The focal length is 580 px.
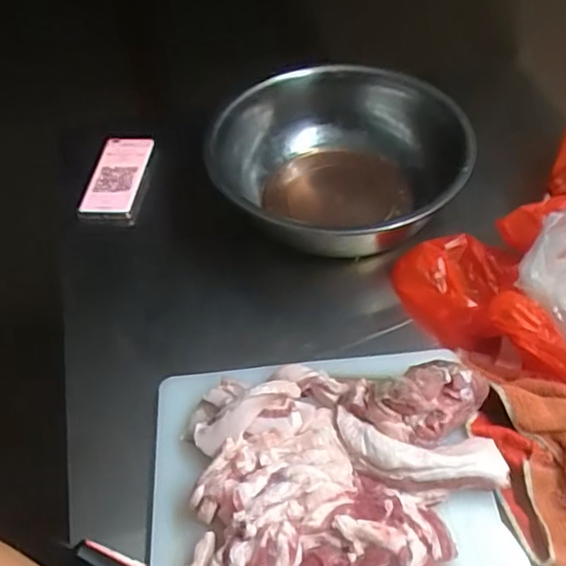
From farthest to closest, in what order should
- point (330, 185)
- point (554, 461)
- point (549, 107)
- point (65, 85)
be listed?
point (549, 107) → point (330, 185) → point (65, 85) → point (554, 461)

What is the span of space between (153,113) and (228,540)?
24.05 inches

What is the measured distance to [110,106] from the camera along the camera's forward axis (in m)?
0.826

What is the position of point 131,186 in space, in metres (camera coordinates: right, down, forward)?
(-0.210, -0.133, 0.867)

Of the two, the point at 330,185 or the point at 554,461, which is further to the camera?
the point at 330,185

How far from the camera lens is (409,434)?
53.7 centimetres

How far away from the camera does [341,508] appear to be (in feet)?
1.646

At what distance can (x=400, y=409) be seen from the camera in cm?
53.7

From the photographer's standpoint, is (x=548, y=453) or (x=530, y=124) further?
(x=530, y=124)

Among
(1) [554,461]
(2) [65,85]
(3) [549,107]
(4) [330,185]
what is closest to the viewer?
(1) [554,461]

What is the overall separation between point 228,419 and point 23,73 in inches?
20.53

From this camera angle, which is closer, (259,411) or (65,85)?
(259,411)

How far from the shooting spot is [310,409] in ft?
1.883

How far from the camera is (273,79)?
811 mm

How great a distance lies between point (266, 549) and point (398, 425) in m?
0.165

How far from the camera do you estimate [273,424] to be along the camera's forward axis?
1.873 ft

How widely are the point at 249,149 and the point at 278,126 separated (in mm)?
57

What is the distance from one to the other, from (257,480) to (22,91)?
0.613 m

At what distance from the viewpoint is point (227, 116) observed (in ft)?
2.671

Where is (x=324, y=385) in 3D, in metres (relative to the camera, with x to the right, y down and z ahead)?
(0.043, 0.106, 0.586)

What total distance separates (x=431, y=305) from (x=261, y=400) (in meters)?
0.256

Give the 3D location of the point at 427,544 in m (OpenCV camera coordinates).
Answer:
(0.131, 0.237, 0.494)

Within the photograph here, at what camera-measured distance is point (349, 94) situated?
0.820 metres
